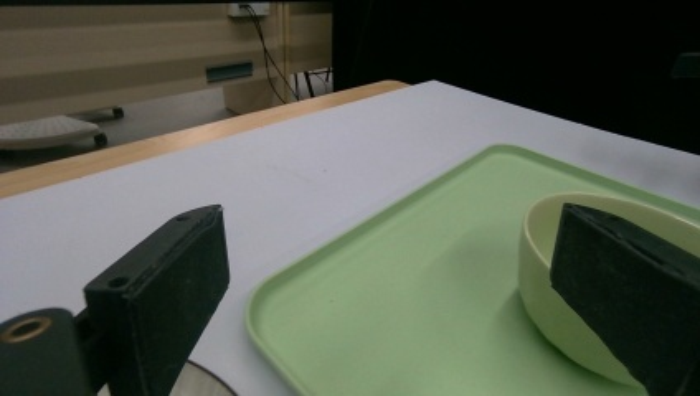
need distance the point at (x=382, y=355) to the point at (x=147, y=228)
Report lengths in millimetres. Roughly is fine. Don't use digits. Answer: Two hundred millimetres.
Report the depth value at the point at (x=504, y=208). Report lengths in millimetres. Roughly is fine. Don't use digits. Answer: Three hundred twenty-nine millimetres.
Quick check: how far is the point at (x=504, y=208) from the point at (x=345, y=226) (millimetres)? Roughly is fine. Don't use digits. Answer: One hundred fifty-one millimetres.
